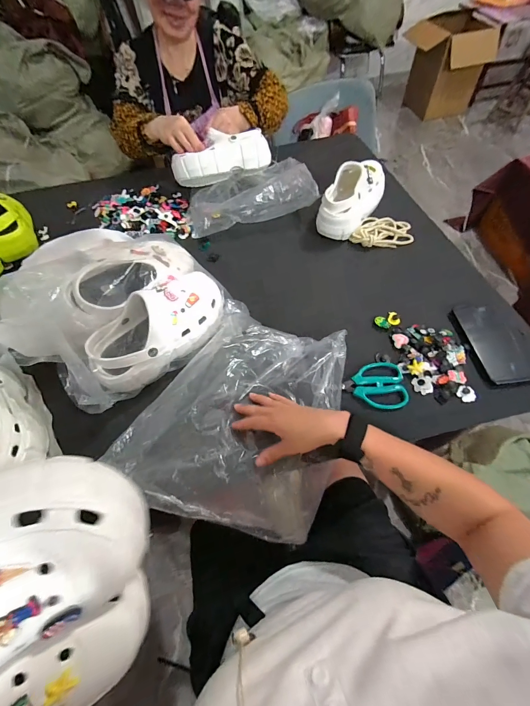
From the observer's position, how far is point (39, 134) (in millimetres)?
1984

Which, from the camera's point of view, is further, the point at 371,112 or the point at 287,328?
the point at 371,112

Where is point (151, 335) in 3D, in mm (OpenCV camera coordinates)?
(-185, -29, 486)

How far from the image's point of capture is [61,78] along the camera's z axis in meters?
1.96

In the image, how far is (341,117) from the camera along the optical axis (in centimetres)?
129.4

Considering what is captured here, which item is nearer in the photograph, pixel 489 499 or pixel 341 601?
pixel 341 601

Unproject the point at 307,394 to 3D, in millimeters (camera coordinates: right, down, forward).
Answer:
(72, 70, 499)

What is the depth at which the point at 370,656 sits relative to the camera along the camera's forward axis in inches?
8.92

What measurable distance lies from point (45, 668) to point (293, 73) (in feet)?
9.35

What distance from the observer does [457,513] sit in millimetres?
338

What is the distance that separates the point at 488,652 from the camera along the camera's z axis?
0.21 m

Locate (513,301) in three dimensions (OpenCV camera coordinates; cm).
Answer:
(131.9, -27.2, 157.8)

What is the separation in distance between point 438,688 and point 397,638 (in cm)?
3.6

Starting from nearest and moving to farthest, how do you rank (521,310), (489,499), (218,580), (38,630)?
(38,630) → (489,499) → (218,580) → (521,310)

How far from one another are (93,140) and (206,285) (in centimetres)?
247.0

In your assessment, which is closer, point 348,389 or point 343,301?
point 348,389

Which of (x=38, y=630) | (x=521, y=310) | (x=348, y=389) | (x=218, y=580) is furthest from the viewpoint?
(x=521, y=310)

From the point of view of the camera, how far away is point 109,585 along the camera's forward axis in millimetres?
246

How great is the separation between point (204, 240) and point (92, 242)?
0.25 metres

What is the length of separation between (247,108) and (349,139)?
1.071 feet

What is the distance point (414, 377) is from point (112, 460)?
496 mm

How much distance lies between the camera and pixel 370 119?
1.29m

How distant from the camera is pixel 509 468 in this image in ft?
3.08
